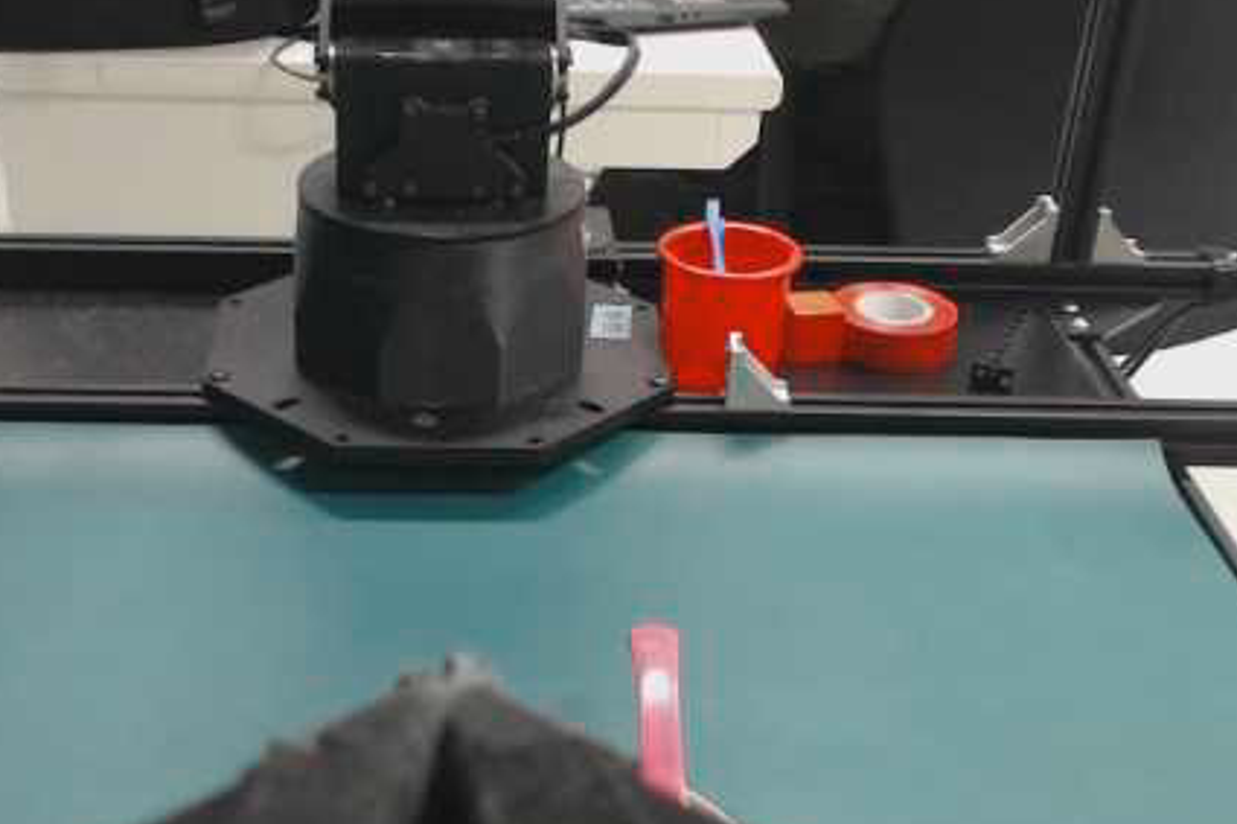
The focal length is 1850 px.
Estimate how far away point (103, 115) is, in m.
1.336
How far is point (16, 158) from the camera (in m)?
1.351
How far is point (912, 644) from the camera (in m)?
0.666
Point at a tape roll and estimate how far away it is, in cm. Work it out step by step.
Position in the image: (900, 324)
Endpoints: (848, 327), (956, 327)
Apparent span = 956 - 848 = 108 px
Actual span: about 4.9 cm
Depth = focal length * actual span / apparent span = 1850 * 4.9 / 108 = 83.9 cm
